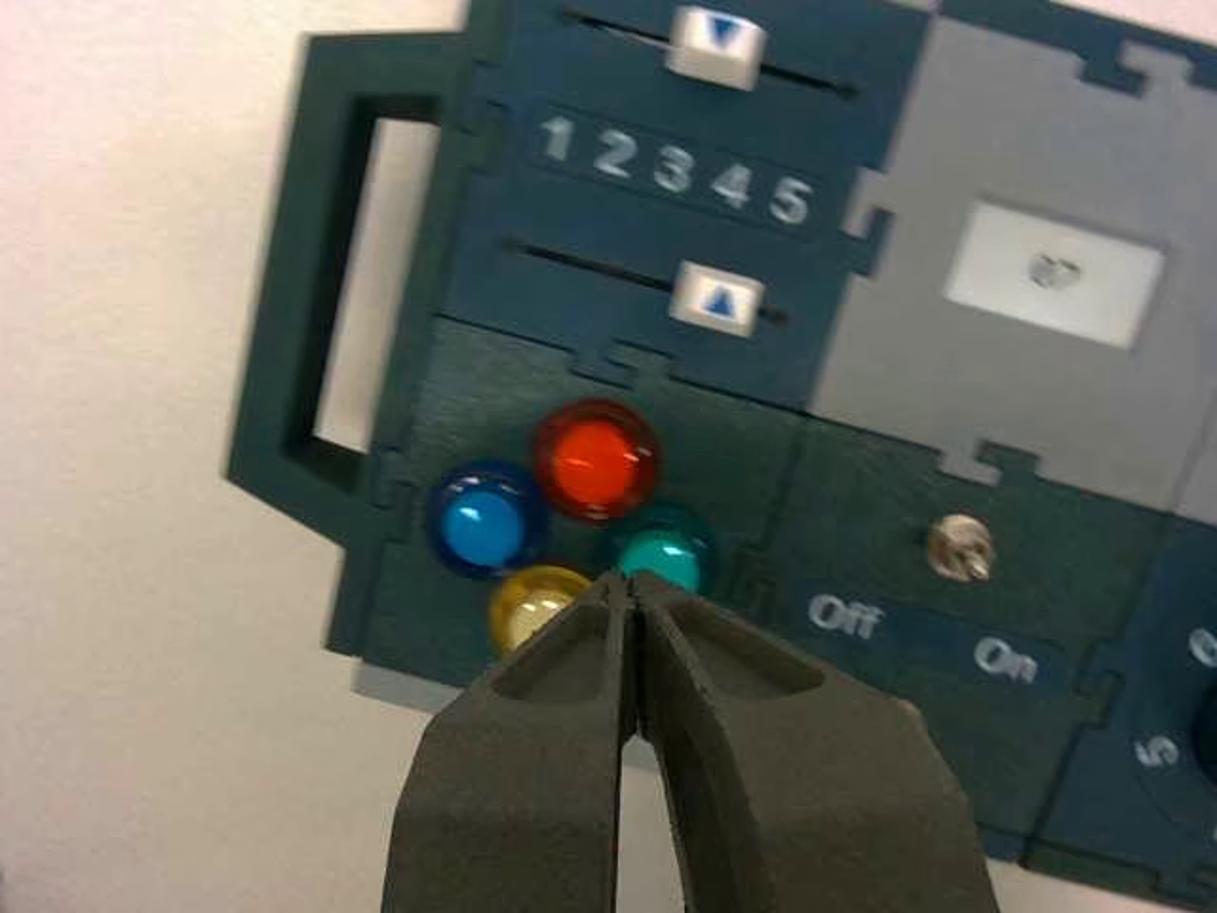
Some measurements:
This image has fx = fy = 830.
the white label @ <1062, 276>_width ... 21 millimeters.
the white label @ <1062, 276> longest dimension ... 42 millimeters.
